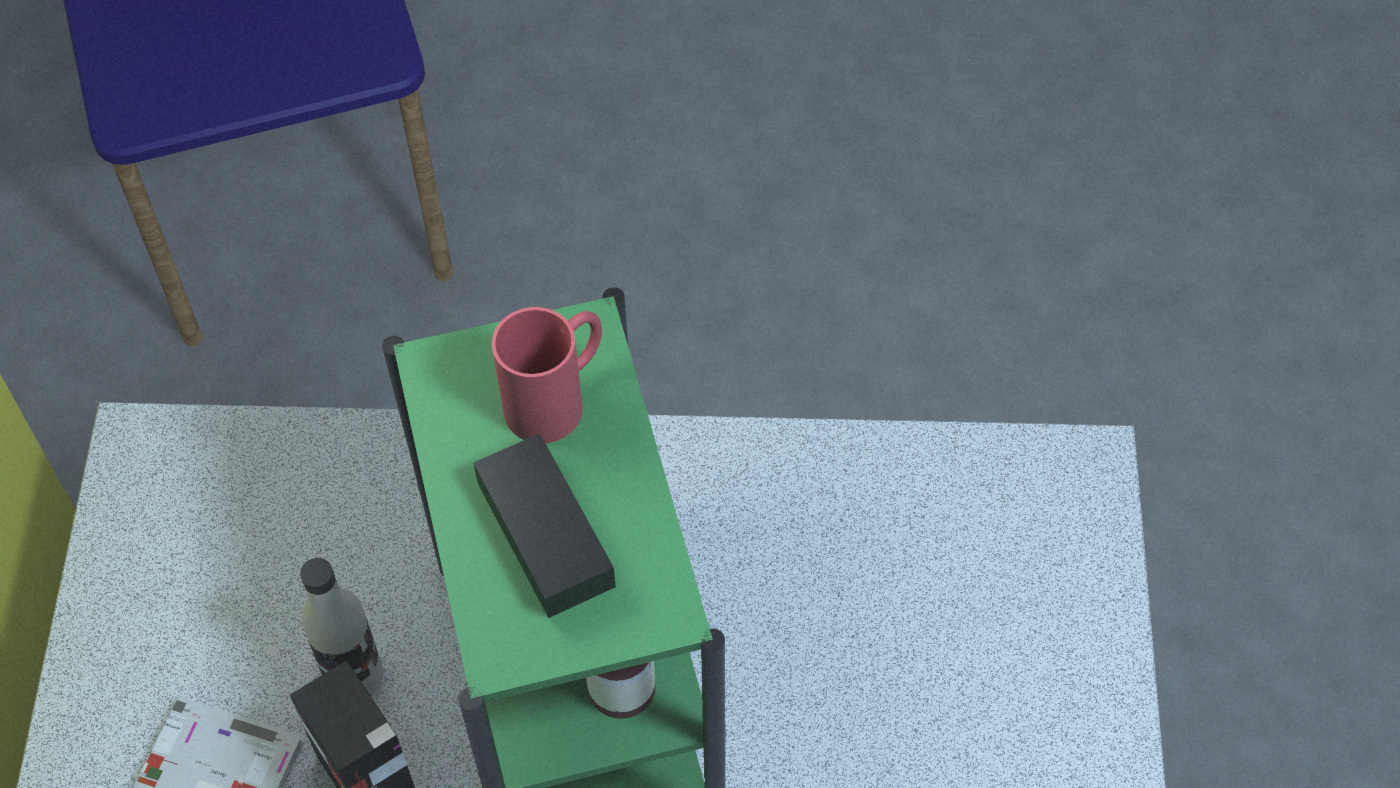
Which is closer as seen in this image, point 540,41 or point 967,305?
point 967,305

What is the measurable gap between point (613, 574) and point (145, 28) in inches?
56.87

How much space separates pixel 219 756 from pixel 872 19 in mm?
1802

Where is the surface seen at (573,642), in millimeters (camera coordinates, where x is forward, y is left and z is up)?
(1691, 102, -200)

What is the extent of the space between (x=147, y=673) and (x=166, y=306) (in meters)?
1.086

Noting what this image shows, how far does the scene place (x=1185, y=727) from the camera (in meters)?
2.762

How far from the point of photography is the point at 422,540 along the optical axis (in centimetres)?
222.9

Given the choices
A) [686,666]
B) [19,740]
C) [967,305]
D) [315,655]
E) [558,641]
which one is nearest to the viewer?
[558,641]

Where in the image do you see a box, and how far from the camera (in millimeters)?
(350,732), 1952 millimeters

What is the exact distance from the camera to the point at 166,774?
2.078 meters

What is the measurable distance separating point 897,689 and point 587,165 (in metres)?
1.353

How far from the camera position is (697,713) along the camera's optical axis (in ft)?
6.178

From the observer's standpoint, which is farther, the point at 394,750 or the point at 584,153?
the point at 584,153

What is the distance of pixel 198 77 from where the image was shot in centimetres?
276.2

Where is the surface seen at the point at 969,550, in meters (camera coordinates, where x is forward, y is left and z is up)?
(2.216, -0.284, -0.165)

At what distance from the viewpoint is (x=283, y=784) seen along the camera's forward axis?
2.087 metres

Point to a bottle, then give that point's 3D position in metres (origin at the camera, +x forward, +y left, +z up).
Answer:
(338, 625), at (2.004, 0.344, -0.220)

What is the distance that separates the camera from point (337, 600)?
6.515ft

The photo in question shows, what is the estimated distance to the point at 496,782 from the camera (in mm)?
1800
